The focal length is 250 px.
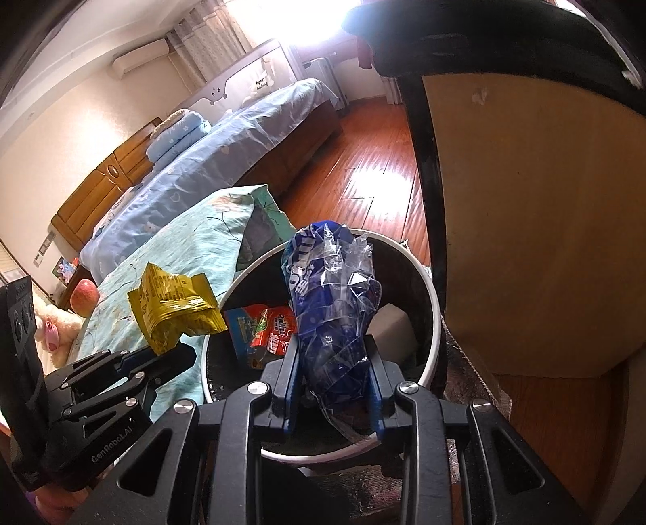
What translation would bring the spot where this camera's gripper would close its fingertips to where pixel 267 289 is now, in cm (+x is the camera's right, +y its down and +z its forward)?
(-6.5, -2.4, 13.0)

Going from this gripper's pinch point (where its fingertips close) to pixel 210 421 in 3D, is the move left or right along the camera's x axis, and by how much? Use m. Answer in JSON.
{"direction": "left", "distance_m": 0.039}

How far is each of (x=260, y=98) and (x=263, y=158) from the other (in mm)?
1103

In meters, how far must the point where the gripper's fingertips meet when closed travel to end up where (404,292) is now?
0.109

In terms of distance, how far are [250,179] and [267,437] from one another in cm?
112.4

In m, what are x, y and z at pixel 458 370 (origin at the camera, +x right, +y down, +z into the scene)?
(0.166, 0.117, 0.269)

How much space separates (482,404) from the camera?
65mm

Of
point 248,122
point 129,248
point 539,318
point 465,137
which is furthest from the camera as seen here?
point 248,122

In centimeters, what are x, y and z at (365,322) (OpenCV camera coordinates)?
(1.7, 2.0, 10.8)

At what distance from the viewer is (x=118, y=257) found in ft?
1.885

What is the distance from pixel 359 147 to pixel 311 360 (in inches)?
63.51

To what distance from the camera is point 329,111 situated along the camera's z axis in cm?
150.2

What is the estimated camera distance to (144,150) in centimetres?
200.7

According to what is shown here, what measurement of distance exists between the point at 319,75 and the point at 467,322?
2.255 metres

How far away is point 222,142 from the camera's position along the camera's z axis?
0.870 metres

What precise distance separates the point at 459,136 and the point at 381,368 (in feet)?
0.520

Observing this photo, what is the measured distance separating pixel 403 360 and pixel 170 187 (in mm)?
895

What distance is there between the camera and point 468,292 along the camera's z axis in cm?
27.4

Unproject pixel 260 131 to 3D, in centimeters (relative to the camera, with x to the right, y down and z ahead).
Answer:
(-32.3, -69.8, 101.6)

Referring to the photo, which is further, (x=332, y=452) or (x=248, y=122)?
(x=248, y=122)

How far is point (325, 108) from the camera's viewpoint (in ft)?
4.750

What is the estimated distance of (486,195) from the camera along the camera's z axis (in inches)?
6.42

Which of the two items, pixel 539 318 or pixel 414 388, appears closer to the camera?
pixel 414 388

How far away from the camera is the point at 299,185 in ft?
4.516

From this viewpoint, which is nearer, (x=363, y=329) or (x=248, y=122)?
(x=363, y=329)

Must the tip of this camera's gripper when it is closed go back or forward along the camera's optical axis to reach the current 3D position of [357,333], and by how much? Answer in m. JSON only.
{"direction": "back", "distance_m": 0.032}

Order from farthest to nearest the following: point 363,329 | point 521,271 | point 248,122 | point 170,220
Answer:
point 248,122, point 170,220, point 521,271, point 363,329
